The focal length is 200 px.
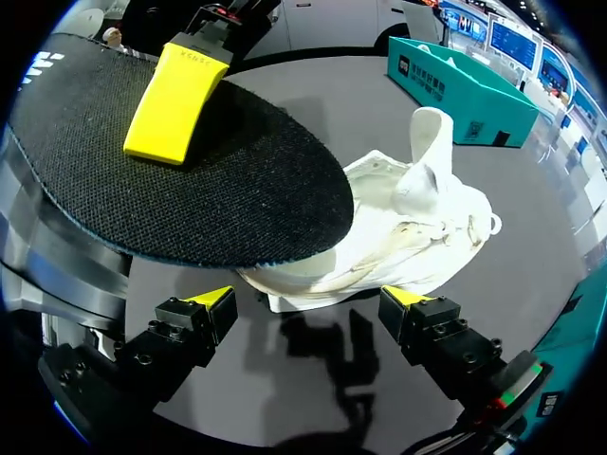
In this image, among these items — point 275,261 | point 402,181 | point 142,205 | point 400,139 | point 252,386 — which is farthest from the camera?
point 400,139

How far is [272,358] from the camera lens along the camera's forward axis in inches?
6.67

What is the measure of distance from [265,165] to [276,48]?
2.50m

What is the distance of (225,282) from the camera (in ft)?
0.72

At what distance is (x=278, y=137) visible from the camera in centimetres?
8.6

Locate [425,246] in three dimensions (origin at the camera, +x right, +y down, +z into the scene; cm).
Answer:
(8.5, 2.1, 12.6)

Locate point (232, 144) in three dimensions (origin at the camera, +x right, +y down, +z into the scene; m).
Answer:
(-0.028, -0.028, 0.068)

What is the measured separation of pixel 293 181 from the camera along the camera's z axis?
8.4cm

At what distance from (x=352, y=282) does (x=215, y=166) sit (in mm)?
109

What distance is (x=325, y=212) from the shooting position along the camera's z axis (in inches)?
3.59

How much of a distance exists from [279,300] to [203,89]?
0.18 metres

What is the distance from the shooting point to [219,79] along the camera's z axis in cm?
5.3

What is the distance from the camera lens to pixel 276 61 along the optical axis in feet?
5.88

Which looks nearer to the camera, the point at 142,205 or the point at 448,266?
the point at 142,205

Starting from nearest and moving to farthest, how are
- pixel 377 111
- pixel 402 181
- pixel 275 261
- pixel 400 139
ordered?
1. pixel 275 261
2. pixel 402 181
3. pixel 400 139
4. pixel 377 111

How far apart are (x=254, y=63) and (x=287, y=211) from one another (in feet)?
8.39

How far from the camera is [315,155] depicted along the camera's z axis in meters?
0.10

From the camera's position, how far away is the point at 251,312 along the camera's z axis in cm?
19.8

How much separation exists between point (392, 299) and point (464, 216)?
0.11 m

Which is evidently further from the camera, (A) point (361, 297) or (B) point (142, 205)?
(A) point (361, 297)

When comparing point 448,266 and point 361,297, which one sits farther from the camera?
point 361,297

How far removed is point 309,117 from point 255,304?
1.144 ft

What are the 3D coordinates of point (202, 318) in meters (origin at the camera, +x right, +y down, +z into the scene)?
(-0.044, 0.042, 0.068)
